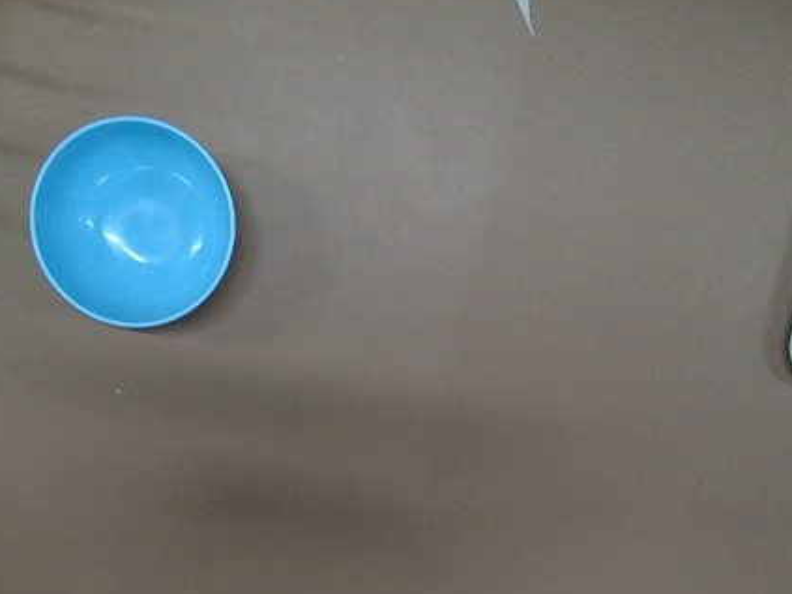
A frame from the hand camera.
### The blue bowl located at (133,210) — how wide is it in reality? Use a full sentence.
The blue bowl located at (133,210) has a width of 0.13 m.

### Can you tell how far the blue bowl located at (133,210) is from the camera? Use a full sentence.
The z-distance from the camera to the blue bowl located at (133,210) is 0.51 m.

